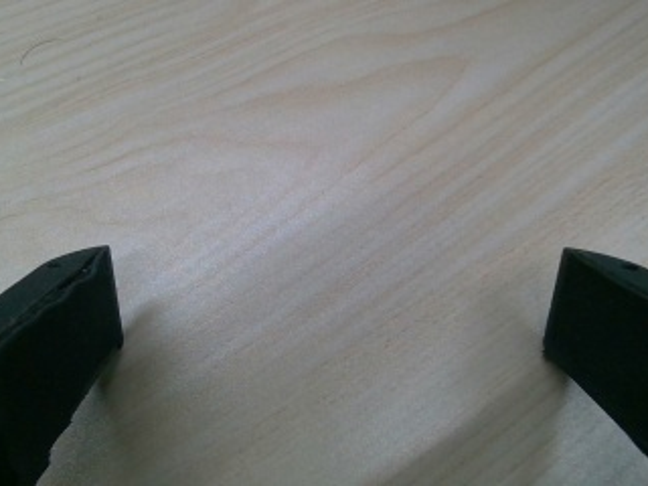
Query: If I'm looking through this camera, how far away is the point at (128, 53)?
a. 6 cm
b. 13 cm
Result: b
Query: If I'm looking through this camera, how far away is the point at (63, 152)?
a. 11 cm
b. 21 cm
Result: a
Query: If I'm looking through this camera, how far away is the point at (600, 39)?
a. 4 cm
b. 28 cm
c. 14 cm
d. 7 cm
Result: c
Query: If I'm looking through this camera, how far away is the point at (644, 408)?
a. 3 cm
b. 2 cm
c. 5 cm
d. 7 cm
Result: d
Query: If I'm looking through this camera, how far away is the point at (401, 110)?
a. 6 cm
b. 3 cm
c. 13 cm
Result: c
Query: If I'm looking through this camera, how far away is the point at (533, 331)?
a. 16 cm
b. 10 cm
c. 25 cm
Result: b
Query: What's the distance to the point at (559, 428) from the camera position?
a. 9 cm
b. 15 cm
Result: a
